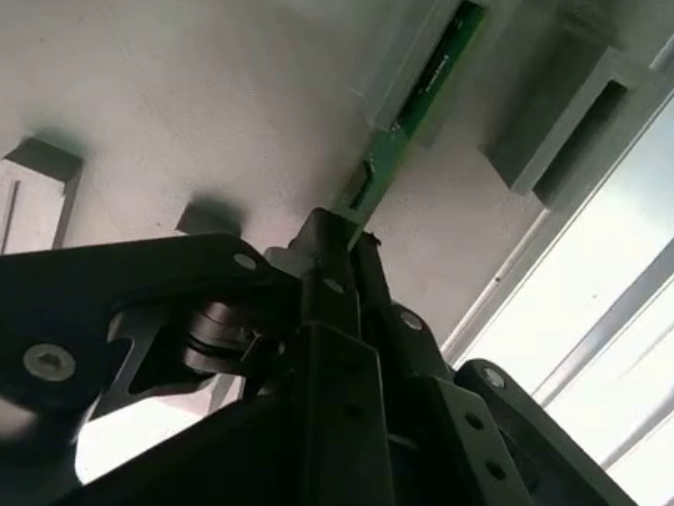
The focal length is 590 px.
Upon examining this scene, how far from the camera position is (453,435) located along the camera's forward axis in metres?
0.089

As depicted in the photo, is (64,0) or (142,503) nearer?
(142,503)

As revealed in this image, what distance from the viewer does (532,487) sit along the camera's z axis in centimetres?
10.5

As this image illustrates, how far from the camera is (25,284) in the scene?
0.081 m

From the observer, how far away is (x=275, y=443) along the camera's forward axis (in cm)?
8.0

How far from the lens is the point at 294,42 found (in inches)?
5.58

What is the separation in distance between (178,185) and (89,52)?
3.9cm

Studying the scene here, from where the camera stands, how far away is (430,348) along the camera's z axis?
0.405 feet

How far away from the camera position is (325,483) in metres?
0.068

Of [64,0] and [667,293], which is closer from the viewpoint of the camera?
[64,0]

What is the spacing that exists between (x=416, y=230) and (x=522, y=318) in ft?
0.171

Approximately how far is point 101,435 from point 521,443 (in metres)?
0.168

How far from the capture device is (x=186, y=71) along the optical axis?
5.68 inches

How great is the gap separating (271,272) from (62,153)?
74 millimetres

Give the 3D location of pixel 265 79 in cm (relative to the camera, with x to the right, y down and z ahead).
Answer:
(-1.8, -4.3, 14.6)

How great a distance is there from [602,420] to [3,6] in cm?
22.5

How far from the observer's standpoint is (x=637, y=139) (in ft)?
0.534

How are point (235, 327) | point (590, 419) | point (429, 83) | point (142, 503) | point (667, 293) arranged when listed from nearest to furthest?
1. point (142, 503)
2. point (235, 327)
3. point (429, 83)
4. point (667, 293)
5. point (590, 419)

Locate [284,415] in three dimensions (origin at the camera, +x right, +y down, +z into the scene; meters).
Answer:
(-0.008, 0.024, 0.086)

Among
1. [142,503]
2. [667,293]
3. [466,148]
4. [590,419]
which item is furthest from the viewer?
[590,419]

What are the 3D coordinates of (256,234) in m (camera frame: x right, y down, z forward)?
(-0.023, -0.005, 0.166)

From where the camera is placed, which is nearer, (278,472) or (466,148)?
(278,472)
